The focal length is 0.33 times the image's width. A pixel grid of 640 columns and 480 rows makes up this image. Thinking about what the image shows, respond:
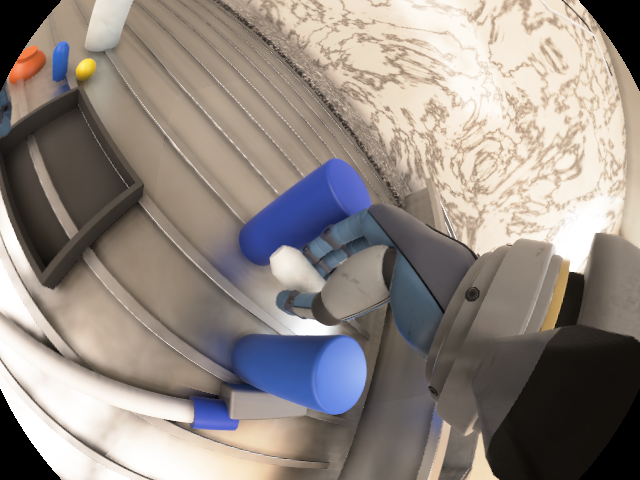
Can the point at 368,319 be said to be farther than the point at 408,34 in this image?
No

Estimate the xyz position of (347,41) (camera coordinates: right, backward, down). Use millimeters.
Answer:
(103, -548, -747)

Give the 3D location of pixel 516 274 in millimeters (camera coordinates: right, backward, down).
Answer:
(44, -33, 8)

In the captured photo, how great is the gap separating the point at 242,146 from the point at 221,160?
43 millimetres

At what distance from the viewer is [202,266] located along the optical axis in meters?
0.185

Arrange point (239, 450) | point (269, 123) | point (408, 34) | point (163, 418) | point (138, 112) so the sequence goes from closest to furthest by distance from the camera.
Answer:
point (163, 418)
point (239, 450)
point (138, 112)
point (269, 123)
point (408, 34)

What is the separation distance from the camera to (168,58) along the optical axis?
0.201 metres

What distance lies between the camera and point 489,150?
2.041 feet

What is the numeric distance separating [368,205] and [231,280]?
15.7 centimetres

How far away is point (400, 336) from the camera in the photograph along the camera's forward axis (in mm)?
365

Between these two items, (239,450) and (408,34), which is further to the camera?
(408,34)

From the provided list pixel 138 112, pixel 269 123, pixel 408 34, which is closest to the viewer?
pixel 138 112

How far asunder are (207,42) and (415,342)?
57.9 cm

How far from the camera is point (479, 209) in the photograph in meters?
0.802

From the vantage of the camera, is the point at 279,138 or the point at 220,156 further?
the point at 279,138

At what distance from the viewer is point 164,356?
132 millimetres

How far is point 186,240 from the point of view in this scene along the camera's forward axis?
0.592ft

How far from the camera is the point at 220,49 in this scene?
0.987ft

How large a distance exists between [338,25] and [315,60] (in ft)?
0.595

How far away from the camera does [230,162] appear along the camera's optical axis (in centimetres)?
25.5

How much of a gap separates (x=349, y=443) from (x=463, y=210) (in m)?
0.997

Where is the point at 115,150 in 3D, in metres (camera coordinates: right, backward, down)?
(-0.189, -0.118, -0.083)

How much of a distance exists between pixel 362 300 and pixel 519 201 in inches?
44.13
